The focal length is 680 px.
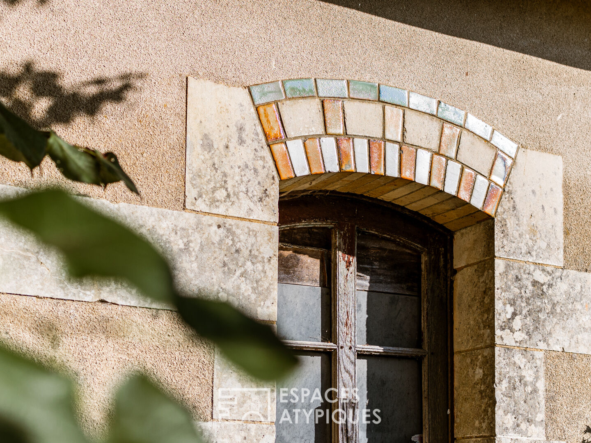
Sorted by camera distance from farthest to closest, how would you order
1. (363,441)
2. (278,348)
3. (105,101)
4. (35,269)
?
(363,441), (105,101), (35,269), (278,348)

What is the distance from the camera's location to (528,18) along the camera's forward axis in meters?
3.31

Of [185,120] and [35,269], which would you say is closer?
[35,269]

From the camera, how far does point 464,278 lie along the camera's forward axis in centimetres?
314

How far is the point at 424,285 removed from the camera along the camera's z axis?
10.5ft

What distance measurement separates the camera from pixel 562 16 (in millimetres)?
3390

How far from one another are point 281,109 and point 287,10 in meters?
0.45

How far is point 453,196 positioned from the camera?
116 inches

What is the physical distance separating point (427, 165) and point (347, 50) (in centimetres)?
60

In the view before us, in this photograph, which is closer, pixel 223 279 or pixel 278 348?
pixel 278 348

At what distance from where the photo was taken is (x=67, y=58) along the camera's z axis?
2412 millimetres

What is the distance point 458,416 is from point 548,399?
39 centimetres

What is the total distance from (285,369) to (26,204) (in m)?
0.14

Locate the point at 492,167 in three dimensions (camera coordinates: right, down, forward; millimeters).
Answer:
(878, -241, 3031)

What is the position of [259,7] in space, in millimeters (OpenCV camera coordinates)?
(-147, -869, 2765)

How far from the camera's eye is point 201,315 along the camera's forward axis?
1.08 feet

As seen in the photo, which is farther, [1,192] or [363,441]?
[363,441]

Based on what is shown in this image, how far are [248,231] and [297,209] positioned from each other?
484 millimetres

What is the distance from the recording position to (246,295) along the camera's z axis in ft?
8.15

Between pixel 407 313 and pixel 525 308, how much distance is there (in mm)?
527

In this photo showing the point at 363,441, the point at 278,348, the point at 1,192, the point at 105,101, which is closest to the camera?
the point at 278,348

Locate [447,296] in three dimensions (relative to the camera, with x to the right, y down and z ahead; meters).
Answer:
(0.72, 0.36, 3.22)

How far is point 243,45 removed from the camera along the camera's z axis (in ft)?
8.88
